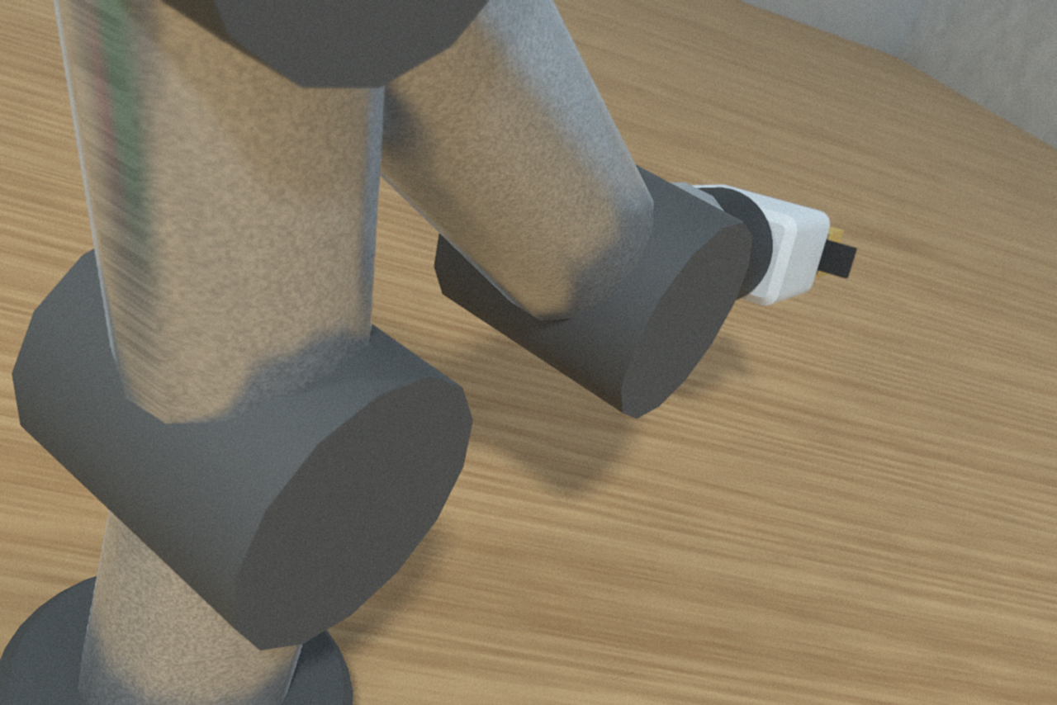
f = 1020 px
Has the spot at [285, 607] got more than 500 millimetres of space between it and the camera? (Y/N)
N.
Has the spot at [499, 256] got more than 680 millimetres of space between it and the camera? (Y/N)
N.
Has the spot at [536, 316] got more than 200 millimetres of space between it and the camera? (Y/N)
Y.
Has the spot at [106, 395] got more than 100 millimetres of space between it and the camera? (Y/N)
Y.
